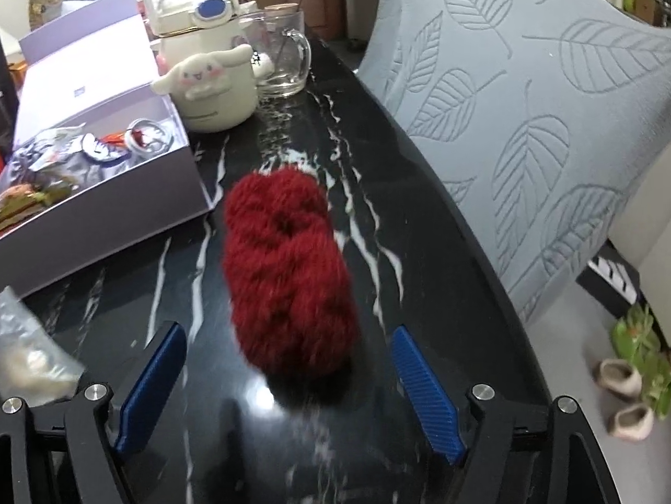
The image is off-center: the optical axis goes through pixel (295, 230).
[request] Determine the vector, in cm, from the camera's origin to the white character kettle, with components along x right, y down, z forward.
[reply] (-7.4, -14.7, 25.8)
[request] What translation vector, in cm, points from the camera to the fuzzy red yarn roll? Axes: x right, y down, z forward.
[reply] (0.1, 1.5, 11.4)
